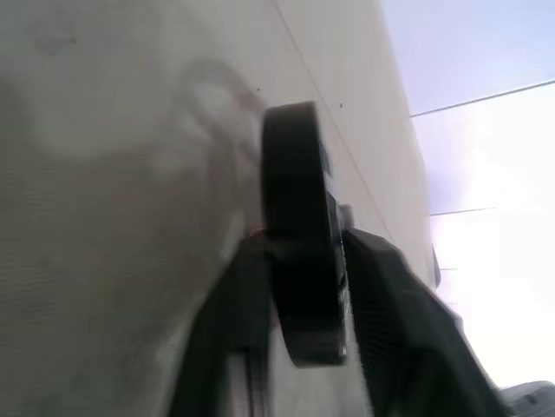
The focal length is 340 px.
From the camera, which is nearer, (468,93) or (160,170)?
(160,170)

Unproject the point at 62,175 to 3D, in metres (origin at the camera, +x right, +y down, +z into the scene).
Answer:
(-0.046, -0.008, 0.072)

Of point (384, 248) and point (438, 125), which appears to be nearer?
point (384, 248)

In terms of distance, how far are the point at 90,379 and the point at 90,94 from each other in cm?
6.4

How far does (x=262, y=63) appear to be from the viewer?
15.7cm

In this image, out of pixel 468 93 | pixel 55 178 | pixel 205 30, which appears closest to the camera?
pixel 55 178

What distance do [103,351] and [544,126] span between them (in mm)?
837

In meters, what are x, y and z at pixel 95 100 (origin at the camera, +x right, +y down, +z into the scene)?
(-0.044, -0.027, 0.081)

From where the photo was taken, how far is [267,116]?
0.355 ft

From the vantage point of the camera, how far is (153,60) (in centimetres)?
9.9

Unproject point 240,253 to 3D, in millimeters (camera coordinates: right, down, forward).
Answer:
(-9, 11, 87)

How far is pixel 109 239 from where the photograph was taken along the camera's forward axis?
0.261 ft

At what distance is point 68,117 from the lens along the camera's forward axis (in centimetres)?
7.5

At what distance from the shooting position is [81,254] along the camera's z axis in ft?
0.24

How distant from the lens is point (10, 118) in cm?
6.4

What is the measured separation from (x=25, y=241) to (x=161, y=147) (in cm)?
4.3

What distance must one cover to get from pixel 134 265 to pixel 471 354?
75 mm

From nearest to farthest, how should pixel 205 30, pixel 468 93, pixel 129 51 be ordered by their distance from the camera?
pixel 129 51 < pixel 205 30 < pixel 468 93

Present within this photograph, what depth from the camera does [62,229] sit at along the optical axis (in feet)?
0.23

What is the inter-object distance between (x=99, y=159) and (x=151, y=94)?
27 millimetres

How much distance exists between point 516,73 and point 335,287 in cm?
67.6

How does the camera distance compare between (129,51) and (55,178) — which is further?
(129,51)

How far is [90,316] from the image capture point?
0.07 m
